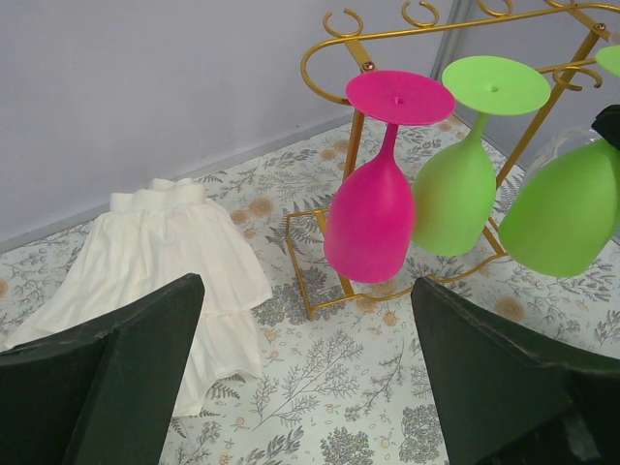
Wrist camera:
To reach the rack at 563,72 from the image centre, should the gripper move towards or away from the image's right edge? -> Towards
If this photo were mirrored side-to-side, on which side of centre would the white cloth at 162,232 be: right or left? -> Right
